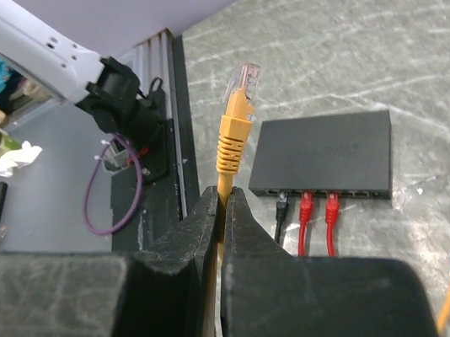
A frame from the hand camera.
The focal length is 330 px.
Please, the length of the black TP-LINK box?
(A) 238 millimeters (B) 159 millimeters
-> (B) 159 millimeters
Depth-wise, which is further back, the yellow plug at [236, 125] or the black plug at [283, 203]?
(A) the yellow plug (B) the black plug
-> (B) the black plug
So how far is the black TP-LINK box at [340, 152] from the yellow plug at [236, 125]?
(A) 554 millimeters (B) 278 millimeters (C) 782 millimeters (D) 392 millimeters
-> (B) 278 millimeters
